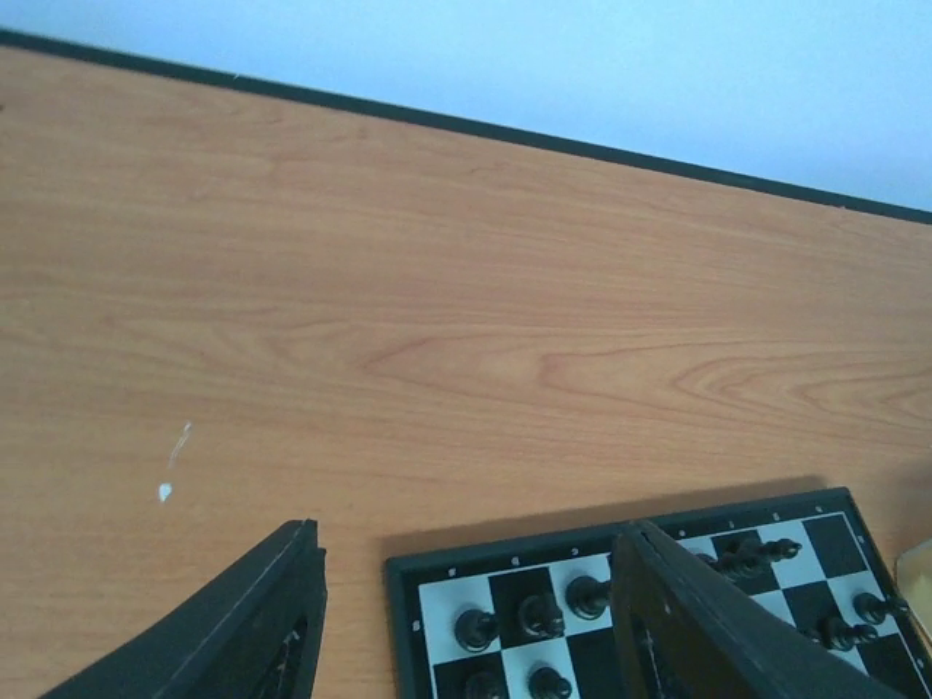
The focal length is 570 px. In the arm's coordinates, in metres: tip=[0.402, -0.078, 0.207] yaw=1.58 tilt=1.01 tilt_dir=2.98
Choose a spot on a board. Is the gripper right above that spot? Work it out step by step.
Board: at (807, 589)
Where the gripper would land: (360, 646)
Gap right in the picture ≈ 0.233 m
Gap up in the picture ≈ 0.030 m
Picture right, in the arm's axes = (cos(yaw), sin(yaw)) = (cos(1.58), sin(1.58)) = (-0.009, 1.000)
Picture up, in the arm's axes = (-sin(yaw), cos(yaw)) = (-1.000, -0.009)
Move = gap right · picture right + gap up · picture up = 0.233 · (-0.009, 1.000) + 0.030 · (-1.000, -0.009) = (-0.032, 0.233) m
Goal = tip + move = (0.402, -0.078) + (-0.032, 0.233) = (0.370, 0.155) m
Length of the move = √((-0.032)² + 0.233²) = 0.235 m
Lined up (within 0.02 m)? 0.235 ≥ 0.02, so no
